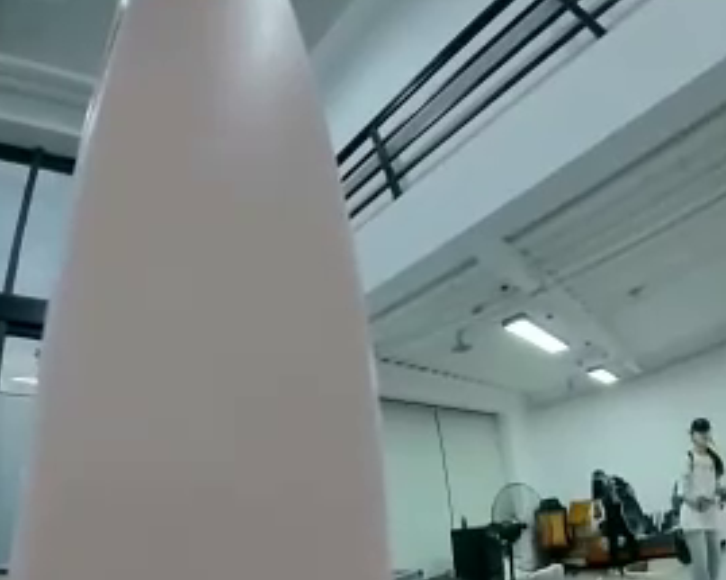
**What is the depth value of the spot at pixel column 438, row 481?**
The spot at pixel column 438, row 481 is at a depth of 4.82 metres.

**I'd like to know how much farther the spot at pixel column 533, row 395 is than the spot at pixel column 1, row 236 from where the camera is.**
The extra depth of the spot at pixel column 533, row 395 over the spot at pixel column 1, row 236 is 4.43 metres.

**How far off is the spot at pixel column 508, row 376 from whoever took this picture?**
In camera coordinates, the spot at pixel column 508, row 376 has a depth of 5.88 metres.

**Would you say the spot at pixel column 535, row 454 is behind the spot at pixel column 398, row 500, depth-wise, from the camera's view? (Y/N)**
Y

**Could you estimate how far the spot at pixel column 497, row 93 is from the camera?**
In camera coordinates, the spot at pixel column 497, row 93 has a depth of 2.62 metres.

